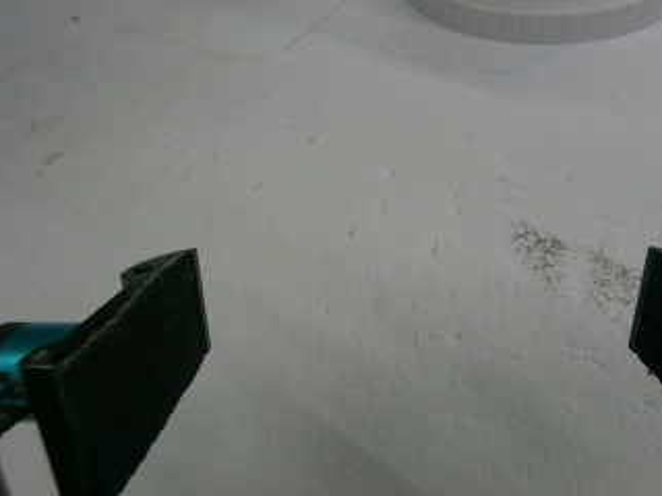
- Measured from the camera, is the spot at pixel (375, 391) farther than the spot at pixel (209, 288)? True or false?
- false
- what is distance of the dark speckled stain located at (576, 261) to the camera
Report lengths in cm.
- 14.8 cm
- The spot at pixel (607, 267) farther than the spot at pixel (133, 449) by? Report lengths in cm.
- 7.0 cm
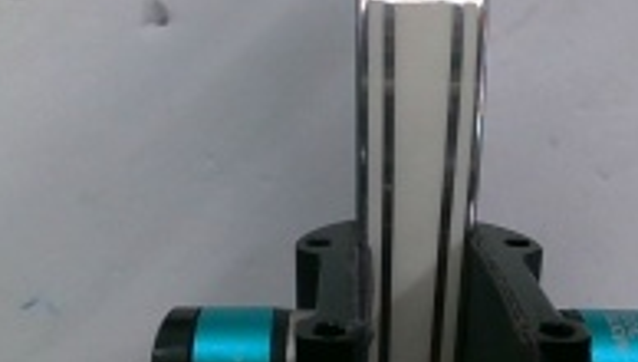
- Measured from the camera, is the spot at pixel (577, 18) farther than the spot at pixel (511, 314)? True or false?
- true
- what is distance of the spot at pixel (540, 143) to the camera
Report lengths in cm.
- 12.8 cm
